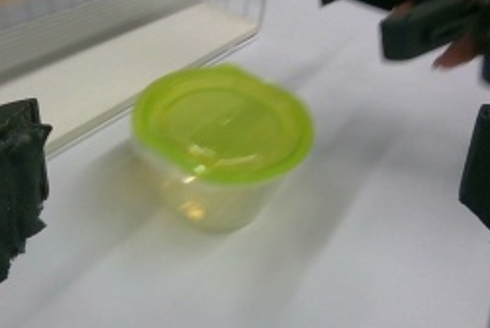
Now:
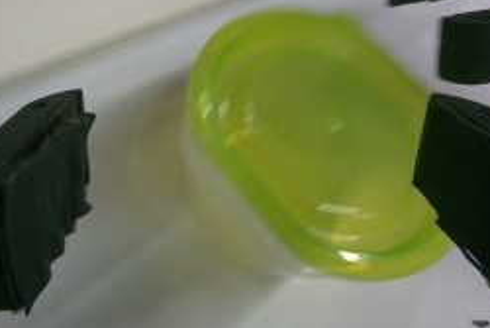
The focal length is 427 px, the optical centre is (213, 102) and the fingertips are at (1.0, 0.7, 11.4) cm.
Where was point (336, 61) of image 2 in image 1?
[223, 90]
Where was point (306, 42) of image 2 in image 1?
[203, 83]
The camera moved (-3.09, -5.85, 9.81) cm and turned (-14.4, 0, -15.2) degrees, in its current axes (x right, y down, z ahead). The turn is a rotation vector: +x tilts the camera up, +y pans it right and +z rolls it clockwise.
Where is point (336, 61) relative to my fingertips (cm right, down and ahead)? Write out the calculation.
Match in image 1: (223, 90)
Lens distortion: small
Without the rotation = (223, 90) rotated by (14.4, 0, 15.2) degrees = (241, -16)
Shift in x = 241 - 336 = -95 px
Pixels from centre = 241 - 213 = 28 px
Depth = (focal length * move right - pixels from centre * move ahead) / shift = (427 * (-3.09) - 28 * 9.81) / (-95) = (-1319.43 - 274.68) / (-95) = -1594.11 / (-95) = 16.8 cm
Right of the camera = (x - centre x) * depth / focal length = (336 - 213) * 16.8 / 427 = 4.8 cm
Down from the camera = (y - centre y) * depth / focal length = (61 - 102) * 16.8 / 427 = -1.6 cm
Offset = (right, down, depth) - fingertips = (4.8, -1.6, 16.8) - (1.0, 0.7, 11.4) = (3.8, -2.3, 5.4) cm
Between the fingers? no
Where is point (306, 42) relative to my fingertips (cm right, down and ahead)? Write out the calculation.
Match in image 1: (203, 83)
Lens distortion: small
Without the rotation = (203, 83) rotated by (14.4, 0, 15.2) degrees = (223, -29)
Shift in x = 223 - 306 = -83 px
Pixels from centre = 223 - 213 = 10 px
Depth = (focal length * move right - pixels from centre * move ahead) / shift = (427 * (-3.09) - 10 * 9.81) / (-83) = (-1319.43 - 98.1) / (-83) = -1417.53 / (-83) = 17.1 cm
Right of the camera = (x - centre x) * depth / focal length = (306 - 213) * 17.1 / 427 = 3.7 cm
Down from the camera = (y - centre y) * depth / focal length = (42 - 102) * 17.1 / 427 = -2.4 cm
Offset = (right, down, depth) - fingertips = (3.7, -2.4, 17.1) - (1.0, 0.7, 11.4) = (2.7, -3.1, 5.7) cm
Between the fingers? no
